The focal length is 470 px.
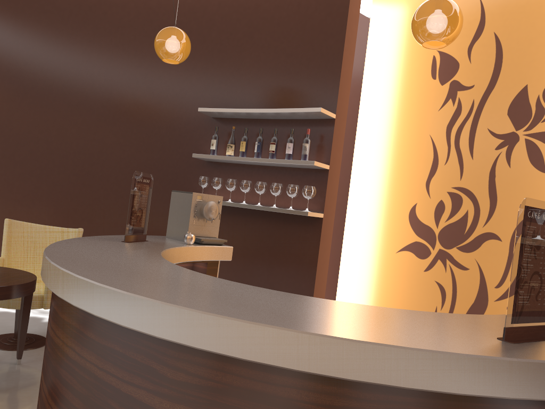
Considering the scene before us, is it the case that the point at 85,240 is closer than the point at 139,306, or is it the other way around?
the point at 139,306

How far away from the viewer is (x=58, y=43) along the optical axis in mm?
5250

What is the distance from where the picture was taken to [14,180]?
5261 millimetres

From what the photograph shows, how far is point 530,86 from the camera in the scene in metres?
3.70

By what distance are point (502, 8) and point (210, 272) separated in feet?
10.5

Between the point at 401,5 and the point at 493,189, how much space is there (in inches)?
81.8

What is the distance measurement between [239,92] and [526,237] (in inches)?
144

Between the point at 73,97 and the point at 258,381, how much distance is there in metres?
4.81

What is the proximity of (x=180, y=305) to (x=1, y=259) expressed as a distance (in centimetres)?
359

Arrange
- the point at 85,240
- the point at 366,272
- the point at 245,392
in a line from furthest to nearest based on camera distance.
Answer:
the point at 366,272
the point at 85,240
the point at 245,392

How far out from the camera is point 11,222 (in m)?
4.24

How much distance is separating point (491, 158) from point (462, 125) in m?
0.40

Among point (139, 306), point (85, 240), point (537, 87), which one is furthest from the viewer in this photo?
point (537, 87)

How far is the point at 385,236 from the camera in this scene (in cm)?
452

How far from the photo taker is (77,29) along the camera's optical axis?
5.23m

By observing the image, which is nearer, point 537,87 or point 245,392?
point 245,392

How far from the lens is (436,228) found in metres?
4.15

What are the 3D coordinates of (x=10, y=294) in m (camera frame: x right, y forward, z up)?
(-1.74, 3.12, -0.59)

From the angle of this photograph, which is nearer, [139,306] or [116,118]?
[139,306]

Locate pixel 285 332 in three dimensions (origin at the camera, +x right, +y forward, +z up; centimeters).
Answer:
(3, 117, -32)

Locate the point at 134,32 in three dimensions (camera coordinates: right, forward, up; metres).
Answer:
(-1.49, 5.10, 1.86)

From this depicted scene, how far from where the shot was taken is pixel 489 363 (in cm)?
114

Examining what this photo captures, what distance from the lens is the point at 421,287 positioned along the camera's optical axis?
4.20 m
